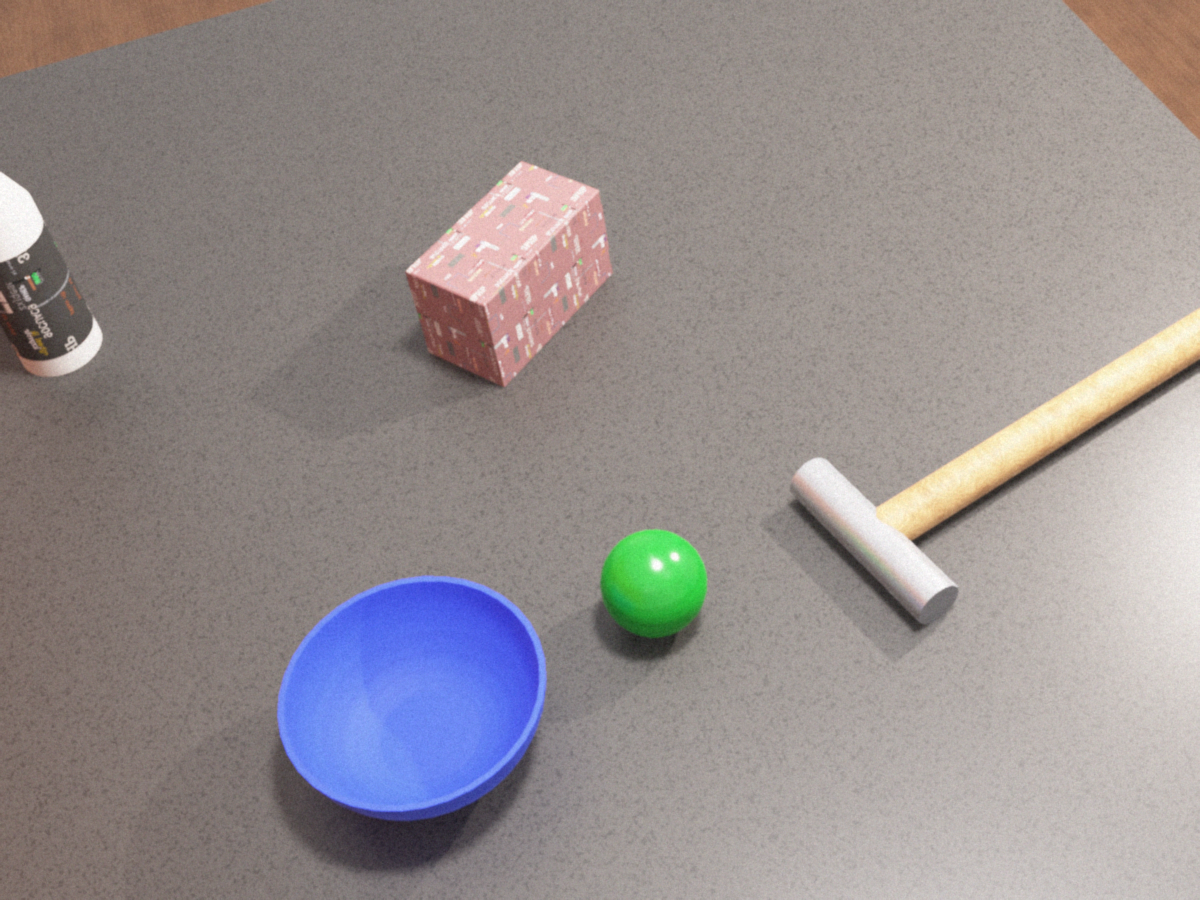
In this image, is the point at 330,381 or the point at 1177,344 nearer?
the point at 1177,344

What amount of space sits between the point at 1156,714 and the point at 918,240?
1.199 ft

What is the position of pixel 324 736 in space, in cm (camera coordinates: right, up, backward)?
(-14.1, -14.7, -78.6)

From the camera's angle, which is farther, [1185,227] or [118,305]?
[118,305]

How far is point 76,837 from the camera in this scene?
78.8 centimetres

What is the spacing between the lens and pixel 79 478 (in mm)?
952

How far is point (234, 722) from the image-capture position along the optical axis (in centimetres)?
82.1

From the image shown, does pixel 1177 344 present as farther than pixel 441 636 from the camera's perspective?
Yes

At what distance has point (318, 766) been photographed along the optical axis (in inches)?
30.13

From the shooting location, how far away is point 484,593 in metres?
0.795

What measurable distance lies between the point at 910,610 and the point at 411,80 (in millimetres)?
613

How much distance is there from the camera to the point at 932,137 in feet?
3.488

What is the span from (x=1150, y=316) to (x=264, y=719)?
0.571 meters

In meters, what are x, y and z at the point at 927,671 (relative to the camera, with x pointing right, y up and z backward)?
(0.169, -0.114, -0.790)

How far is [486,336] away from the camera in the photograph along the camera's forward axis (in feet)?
3.040

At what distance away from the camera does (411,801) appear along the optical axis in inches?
30.22

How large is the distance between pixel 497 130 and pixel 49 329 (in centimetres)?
35.0
